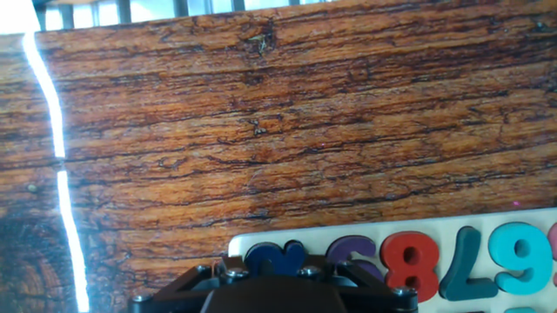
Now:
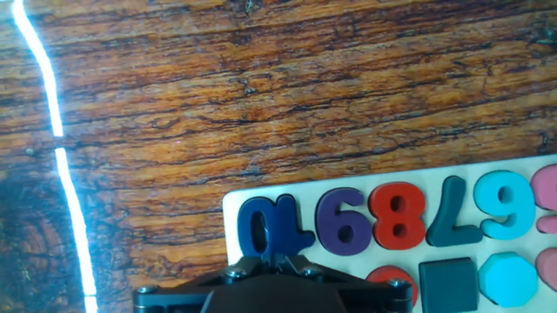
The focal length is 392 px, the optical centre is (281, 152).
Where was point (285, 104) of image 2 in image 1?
[295, 146]
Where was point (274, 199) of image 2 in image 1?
[282, 245]
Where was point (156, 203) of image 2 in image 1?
[159, 245]
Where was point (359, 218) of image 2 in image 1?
[370, 269]
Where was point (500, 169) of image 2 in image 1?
[516, 220]
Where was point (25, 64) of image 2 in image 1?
[32, 99]
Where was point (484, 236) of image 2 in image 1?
[499, 291]
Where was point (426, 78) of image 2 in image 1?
[440, 124]
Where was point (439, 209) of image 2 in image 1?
[452, 260]
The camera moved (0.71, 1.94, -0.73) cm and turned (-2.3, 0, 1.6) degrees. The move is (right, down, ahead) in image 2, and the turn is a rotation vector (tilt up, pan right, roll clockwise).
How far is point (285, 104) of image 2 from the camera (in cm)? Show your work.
Match in image 1: (295, 146)
Lens distortion: small
With the camera's turn undone = (295, 146) rotated by (2.3, 0, -1.6) degrees = (295, 130)
Disparity in y = 130 − 104 = 26 px
Pixels from centre = 130 − 152 = -22 px
Depth = (focal length × move down − pixels from centre × move ahead) ÷ disparity = (392 × 1.94 − (-22) × (-0.73)) ÷ 26 = (760.48 − 16.06) ÷ 26 = 744.42 ÷ 26 = 28.6 cm
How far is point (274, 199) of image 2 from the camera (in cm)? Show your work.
Match in image 1: (282, 245)
Lens distortion: small
With the camera's turn undone = (282, 245) rotated by (2.3, 0, -1.6) degrees = (284, 228)
Disparity in y = 228 − 199 = 29 px
Pixels from centre = 228 − 152 = 76 px
Depth = (focal length × move down − pixels from centre × move ahead) ÷ disparity = (392 × 1.94 − 76 × (-0.73)) ÷ 29 = (760.48 − (-55.48)) ÷ 29 = 815.96 ÷ 29 = 28.1 cm
